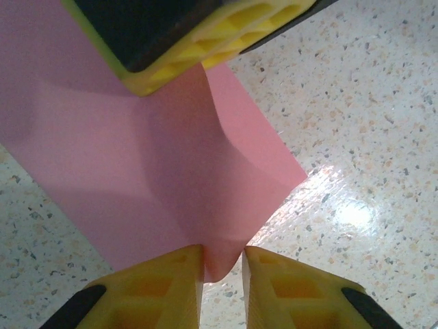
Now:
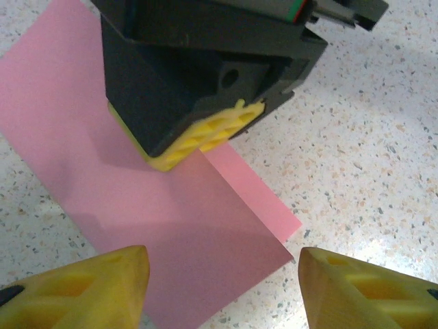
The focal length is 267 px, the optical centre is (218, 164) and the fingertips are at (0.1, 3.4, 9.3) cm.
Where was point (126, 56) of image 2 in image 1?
out of view
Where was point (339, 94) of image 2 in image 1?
[379, 25]
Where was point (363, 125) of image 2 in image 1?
[402, 67]
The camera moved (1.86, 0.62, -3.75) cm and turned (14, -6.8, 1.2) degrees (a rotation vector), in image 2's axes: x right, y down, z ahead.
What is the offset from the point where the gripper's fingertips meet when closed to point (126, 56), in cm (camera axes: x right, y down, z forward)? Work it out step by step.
In image 1: out of view, so can't triangulate
Depth by eye ≈ 8.6 cm
Right of the camera = (x - centre x) · depth / focal length = (126 - 218) · 8.6 / 267 = -3.0 cm
Down from the camera = (y - centre y) · depth / focal length = (56 - 164) · 8.6 / 267 = -3.5 cm
Offset = (right, down, depth) - fingertips = (-3.0, -3.5, 8.6) - (0.1, 3.4, 9.3) = (-3.1, -6.9, -0.7) cm
If I closed now, would that point be between the fingertips? no
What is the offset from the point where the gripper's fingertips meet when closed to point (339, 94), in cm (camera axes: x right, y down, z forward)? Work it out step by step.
In image 1: (379, 25)
Lens distortion: small
Without the rotation = (379, 25) rotated by (-14, 6.8, -1.2) degrees = (405, 89)
Shift in x = 405 - 339 = 66 px
Pixels from centre = 405 - 218 = 187 px
Depth = (focal length · move right - pixels from centre · move ahead) / shift = (267 · 1.86 - 187 · (-3.75)) / 66 = (496.62 - (-701.25)) / 66 = 1197.87 / 66 = 18.1 cm
Right of the camera = (x - centre x) · depth / focal length = (339 - 218) · 18.1 / 267 = 8.2 cm
Down from the camera = (y - centre y) · depth / focal length = (94 - 164) · 18.1 / 267 = -4.7 cm
Offset = (right, down, depth) - fingertips = (8.2, -4.7, 18.1) - (0.1, 3.4, 9.3) = (8.1, -8.1, 8.8) cm
If I closed now, would that point be between the fingertips? no
